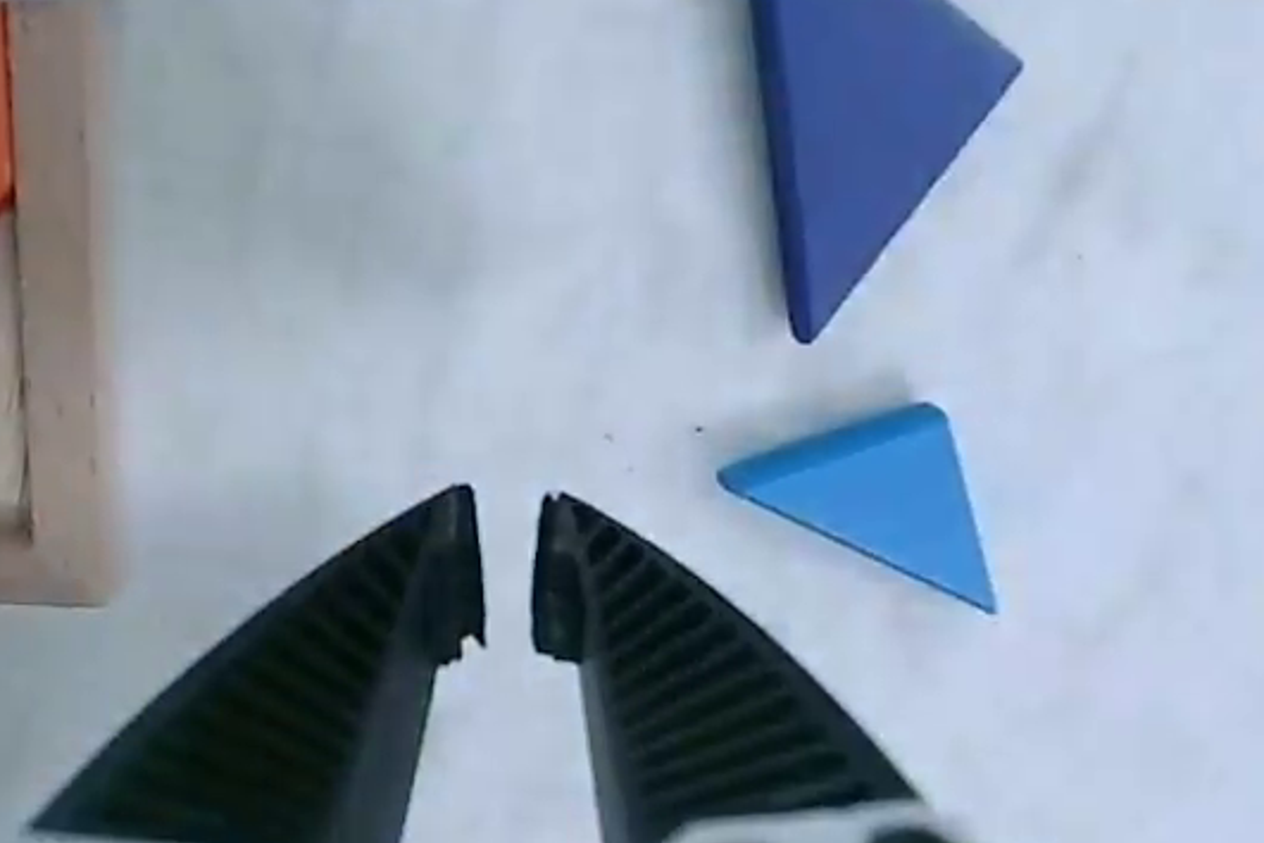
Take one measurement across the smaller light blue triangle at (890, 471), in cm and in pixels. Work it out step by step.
Real span ~ 2.4 cm
Endpoints: (854, 549), (923, 402)
Span in the image = sqrt((923 - 854)**2 + (549 - 402)**2) = 162 px
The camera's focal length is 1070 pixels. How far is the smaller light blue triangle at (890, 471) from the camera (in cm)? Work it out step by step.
Depth = focal length * real span / span in the image = 1070 * 2.4 / 162 = 15.9 cm
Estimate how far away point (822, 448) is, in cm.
15.9
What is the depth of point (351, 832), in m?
0.087
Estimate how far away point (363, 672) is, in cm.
10.1
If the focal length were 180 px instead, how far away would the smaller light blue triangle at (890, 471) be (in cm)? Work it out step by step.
Depth = focal length * real span / span in the image = 180 * 2.4 / 162 = 2.7 cm
